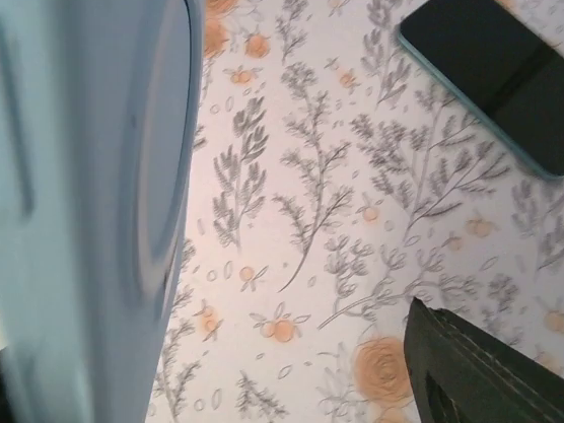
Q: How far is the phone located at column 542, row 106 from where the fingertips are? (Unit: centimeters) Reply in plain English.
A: The separation between the fingertips and the phone located at column 542, row 106 measures 27.9 centimeters.
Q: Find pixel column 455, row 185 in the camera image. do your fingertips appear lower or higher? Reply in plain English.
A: In the camera image, the fingertips appear lower than pixel column 455, row 185.
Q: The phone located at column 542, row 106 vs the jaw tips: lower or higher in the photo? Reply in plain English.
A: In the photo, the phone located at column 542, row 106 appears higher than the jaw tips.
